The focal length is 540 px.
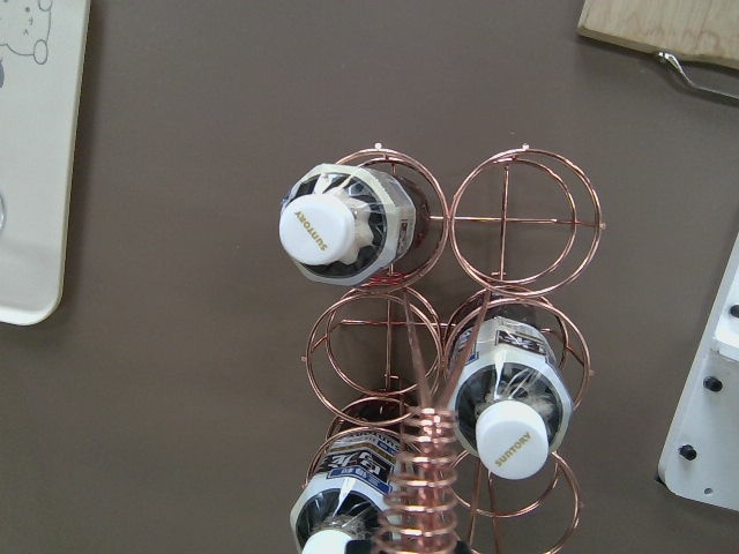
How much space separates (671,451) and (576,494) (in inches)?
3.25

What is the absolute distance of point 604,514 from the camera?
45.4 centimetres

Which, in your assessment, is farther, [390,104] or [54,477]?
[54,477]

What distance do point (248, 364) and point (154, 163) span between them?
0.184m

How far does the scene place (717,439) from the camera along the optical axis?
1.396ft

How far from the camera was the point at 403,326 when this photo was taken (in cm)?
44.4

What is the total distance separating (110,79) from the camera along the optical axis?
17.06 inches

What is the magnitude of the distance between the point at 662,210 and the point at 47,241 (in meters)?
0.501

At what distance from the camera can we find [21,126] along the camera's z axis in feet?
1.448

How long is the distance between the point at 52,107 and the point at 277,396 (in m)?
0.301

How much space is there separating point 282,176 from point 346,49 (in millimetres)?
111

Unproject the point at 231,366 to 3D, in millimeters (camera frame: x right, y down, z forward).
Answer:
(-119, 74, 460)

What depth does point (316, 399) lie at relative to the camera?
0.459 meters

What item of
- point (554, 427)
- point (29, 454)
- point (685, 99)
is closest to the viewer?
point (554, 427)

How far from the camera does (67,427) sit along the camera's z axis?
0.478 metres

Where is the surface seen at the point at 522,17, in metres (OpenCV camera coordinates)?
(0.116, -0.199, 0.407)

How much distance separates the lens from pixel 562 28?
406mm

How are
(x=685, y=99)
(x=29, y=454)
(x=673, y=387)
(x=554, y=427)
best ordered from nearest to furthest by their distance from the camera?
(x=554, y=427) < (x=685, y=99) < (x=673, y=387) < (x=29, y=454)

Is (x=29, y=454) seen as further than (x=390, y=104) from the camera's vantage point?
Yes

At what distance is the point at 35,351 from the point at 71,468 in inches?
4.35

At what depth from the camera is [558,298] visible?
433mm

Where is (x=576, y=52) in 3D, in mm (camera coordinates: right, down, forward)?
(157, -173, 407)
